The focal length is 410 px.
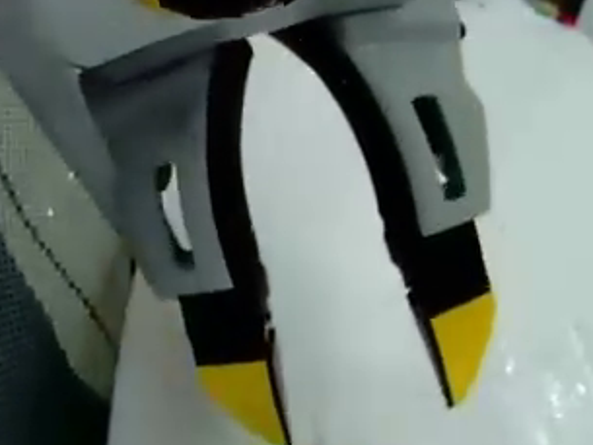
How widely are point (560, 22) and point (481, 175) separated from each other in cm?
159.9

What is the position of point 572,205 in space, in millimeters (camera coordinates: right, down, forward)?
(249, -21, 313)

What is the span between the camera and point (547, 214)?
294 millimetres

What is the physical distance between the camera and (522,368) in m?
0.193

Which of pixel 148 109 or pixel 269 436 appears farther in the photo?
pixel 269 436

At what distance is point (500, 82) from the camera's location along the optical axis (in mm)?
491

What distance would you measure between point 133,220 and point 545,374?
22.2 centimetres

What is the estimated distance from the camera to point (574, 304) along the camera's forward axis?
23.0 centimetres

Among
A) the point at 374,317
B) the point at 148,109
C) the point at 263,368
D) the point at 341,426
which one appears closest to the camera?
the point at 148,109

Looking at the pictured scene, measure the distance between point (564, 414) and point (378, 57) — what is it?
8.28 inches

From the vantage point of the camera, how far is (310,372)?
183mm

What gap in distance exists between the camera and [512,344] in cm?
20.4

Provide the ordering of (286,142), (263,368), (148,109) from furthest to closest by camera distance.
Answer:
(286,142) → (263,368) → (148,109)

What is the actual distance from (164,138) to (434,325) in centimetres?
8.7

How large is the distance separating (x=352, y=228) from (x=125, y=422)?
171 millimetres

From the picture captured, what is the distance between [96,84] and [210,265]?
2.14 inches

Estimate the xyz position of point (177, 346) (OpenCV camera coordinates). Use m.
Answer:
(-0.057, 0.059, 0.184)

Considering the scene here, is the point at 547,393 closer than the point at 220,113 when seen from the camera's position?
No

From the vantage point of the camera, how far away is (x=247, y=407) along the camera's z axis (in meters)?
0.117

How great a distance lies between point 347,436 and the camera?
16.2 centimetres

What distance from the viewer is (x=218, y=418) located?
162mm

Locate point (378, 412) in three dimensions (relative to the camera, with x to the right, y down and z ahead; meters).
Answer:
(0.037, 0.087, 0.171)

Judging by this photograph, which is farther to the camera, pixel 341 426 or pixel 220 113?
pixel 341 426
